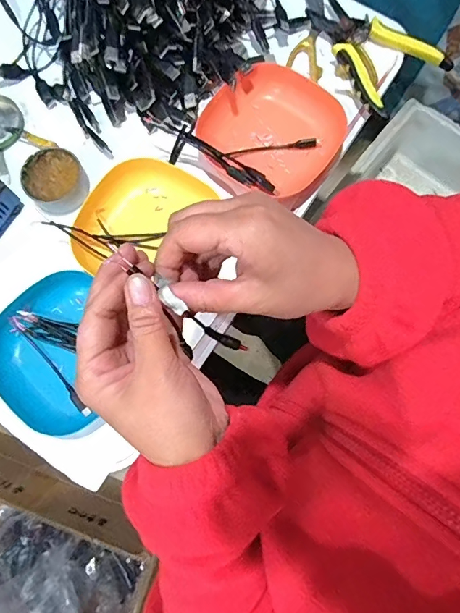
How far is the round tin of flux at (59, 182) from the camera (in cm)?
45.4
